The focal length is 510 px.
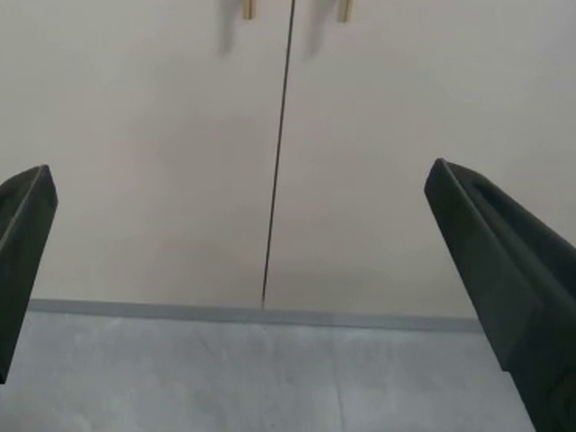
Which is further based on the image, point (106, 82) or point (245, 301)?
point (245, 301)

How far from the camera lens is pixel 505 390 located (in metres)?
0.81

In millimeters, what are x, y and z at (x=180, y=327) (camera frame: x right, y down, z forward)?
(-182, 186, 819)

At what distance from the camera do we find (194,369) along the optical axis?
77.2cm

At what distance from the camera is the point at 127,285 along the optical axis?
2.201ft

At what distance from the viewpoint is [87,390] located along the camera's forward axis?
724mm

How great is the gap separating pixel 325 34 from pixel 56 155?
30.7 centimetres

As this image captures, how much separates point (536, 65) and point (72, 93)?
42.9cm

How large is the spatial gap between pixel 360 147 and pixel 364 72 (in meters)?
0.09

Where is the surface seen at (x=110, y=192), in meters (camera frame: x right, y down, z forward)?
(-0.206, -0.026, 0.555)

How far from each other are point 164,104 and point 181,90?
2.4 centimetres

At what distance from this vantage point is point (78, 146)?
0.51 metres

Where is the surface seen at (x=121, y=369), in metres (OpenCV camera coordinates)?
(-0.261, 0.241, 0.754)

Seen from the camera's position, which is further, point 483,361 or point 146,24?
point 483,361

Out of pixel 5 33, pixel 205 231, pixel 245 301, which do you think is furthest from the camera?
pixel 245 301

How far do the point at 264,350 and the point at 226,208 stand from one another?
31.7 cm

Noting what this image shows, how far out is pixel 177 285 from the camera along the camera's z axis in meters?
0.68

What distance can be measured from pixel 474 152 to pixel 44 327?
0.69m

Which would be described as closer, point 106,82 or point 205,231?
point 106,82

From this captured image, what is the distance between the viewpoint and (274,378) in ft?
2.54

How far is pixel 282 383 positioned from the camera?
0.77 metres

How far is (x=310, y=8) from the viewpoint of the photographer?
1.398ft

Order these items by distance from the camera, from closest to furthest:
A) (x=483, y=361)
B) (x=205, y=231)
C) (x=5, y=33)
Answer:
(x=5, y=33) < (x=205, y=231) < (x=483, y=361)
